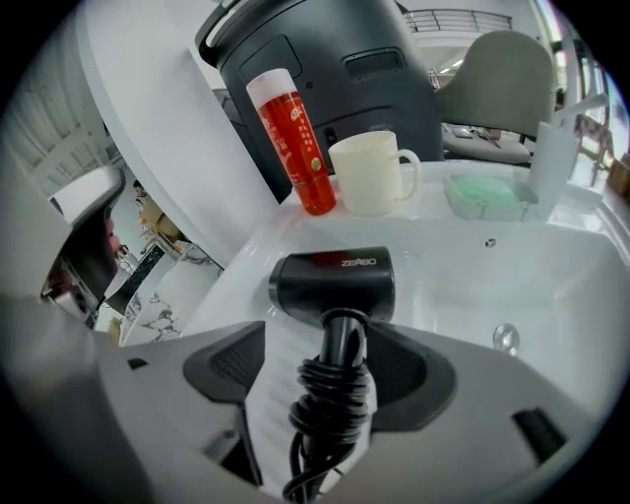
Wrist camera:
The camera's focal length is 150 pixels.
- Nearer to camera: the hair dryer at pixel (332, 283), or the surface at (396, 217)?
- The hair dryer at pixel (332, 283) is closest.
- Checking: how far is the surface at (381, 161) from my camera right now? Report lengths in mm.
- The depth is 135 millimetres.
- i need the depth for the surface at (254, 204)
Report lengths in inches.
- Around 15.0 inches.
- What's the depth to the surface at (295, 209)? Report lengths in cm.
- Depth: 27.0 centimetres.
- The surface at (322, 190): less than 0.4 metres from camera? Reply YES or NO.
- YES
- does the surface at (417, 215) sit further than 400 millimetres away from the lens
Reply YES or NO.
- NO
